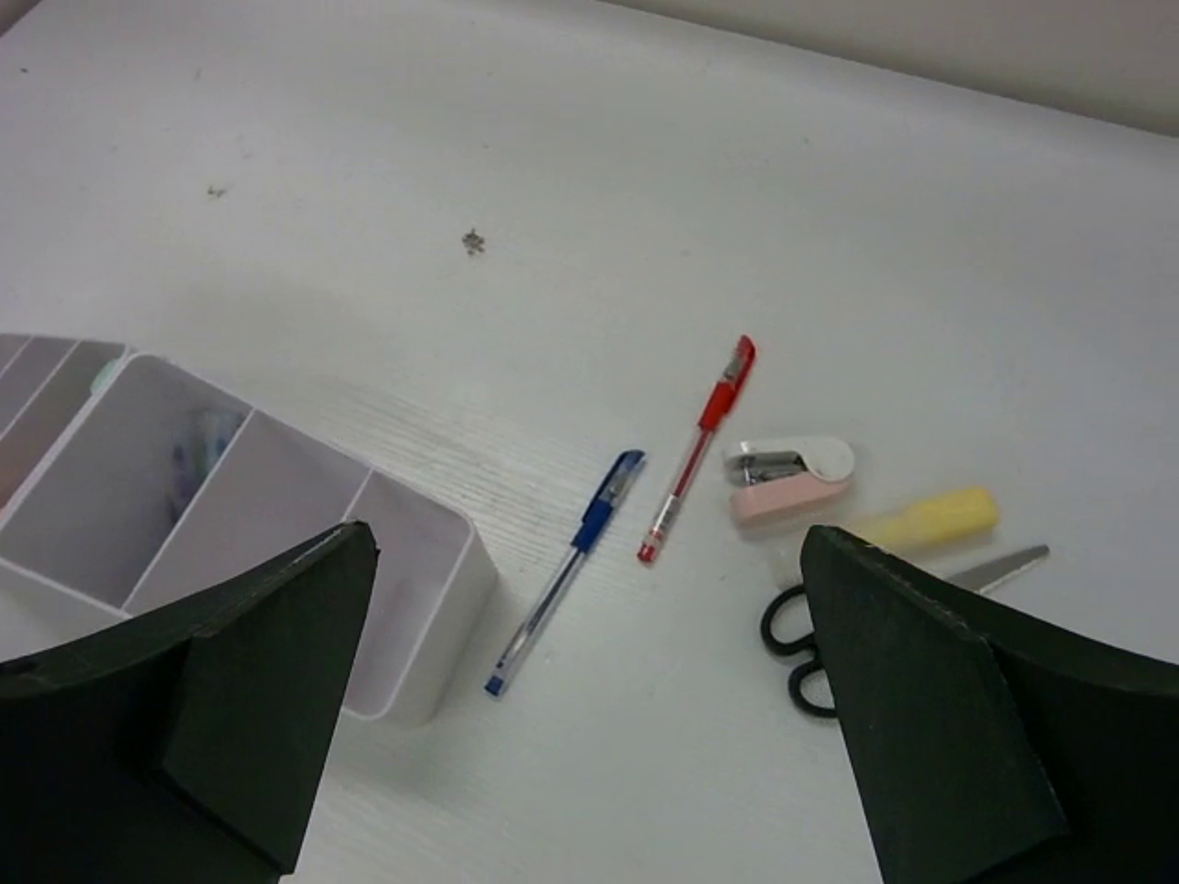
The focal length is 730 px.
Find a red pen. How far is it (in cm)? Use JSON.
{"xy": [726, 391], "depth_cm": 41.3}
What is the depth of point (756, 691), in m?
0.35
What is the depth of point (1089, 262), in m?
0.45
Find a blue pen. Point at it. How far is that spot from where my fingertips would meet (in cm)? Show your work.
Where the fingertips would meet: at (583, 541), depth ~ 14.9 cm
Blue pen: at (608, 496), depth ~ 39.0 cm
Forward = object depth - fingertip depth = 39.0 - 14.9 = 24.1 cm
Right of the fingertips ~ 1.4 cm
Down from the fingertips ~ 1.0 cm
Distance = sqrt(forward**2 + right**2 + down**2) = sqrt(24.1**2 + 1.4**2 + 1.0**2) = 24.2 cm
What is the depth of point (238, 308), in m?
0.47
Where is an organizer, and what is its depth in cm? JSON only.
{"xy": [100, 547], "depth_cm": 30.3}
